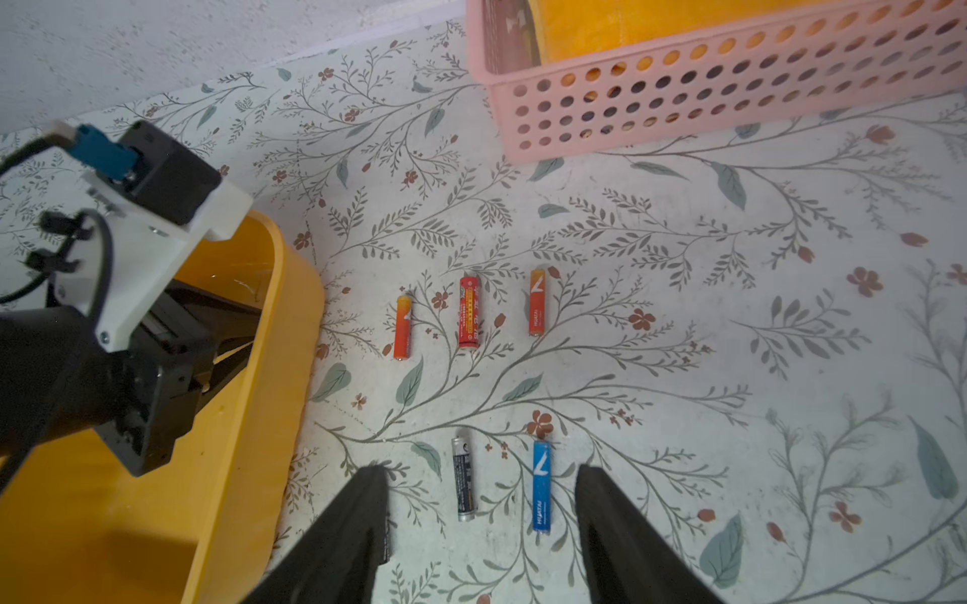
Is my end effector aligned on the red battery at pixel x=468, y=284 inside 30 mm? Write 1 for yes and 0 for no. 1
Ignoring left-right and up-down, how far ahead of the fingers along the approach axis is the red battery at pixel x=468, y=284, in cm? 15.5 cm
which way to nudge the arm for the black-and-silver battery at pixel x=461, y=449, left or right Left
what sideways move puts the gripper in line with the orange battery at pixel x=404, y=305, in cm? Left by 5.7 cm
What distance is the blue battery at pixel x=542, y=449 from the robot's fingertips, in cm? 11.6 cm
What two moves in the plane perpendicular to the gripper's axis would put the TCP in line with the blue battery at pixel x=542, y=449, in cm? Right by 3.6 cm, down by 7.8 cm
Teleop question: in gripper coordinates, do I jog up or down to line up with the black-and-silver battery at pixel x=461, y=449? Down
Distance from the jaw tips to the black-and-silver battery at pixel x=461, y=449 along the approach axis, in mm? 85 mm
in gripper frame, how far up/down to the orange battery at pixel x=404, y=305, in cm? Down by 2.9 cm
